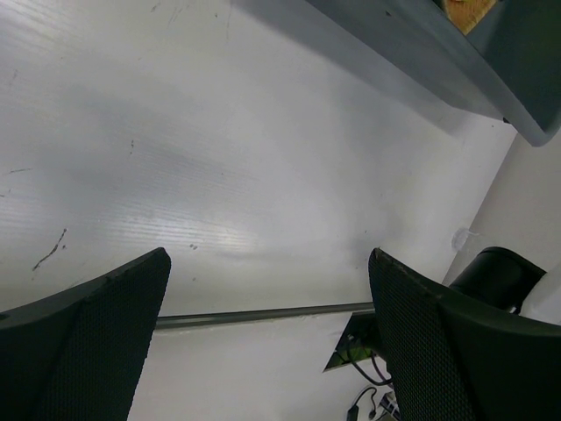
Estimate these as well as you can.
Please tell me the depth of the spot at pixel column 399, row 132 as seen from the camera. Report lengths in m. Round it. Its depth is about 0.49 m.
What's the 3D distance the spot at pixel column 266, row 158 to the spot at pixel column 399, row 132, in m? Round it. I get 0.23 m.
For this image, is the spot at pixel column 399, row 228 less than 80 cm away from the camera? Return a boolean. True
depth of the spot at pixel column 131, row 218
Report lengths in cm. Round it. Roughly 30 cm.
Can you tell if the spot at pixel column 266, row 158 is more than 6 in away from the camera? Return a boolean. True
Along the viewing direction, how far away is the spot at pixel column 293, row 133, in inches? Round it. About 15 in.
